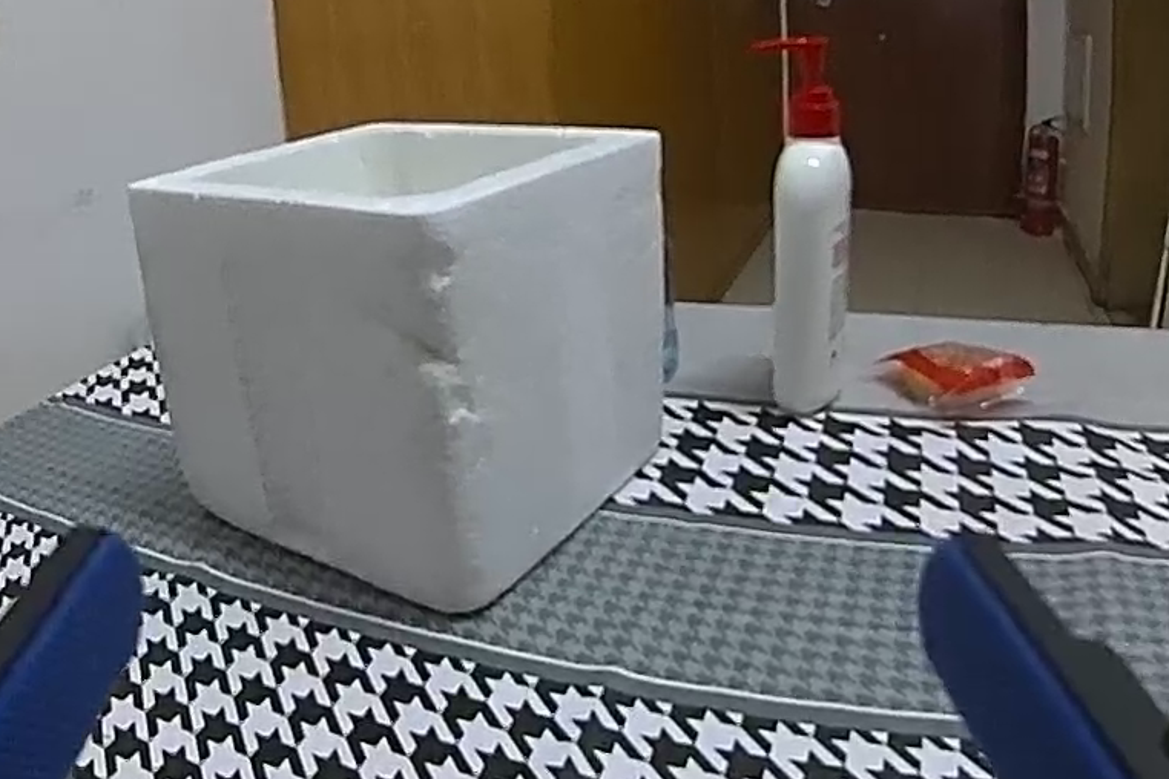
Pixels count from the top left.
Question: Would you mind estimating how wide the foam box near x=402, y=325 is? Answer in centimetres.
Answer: About 23.1 centimetres.

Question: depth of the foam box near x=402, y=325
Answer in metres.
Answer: I'd estimate 0.314 metres.

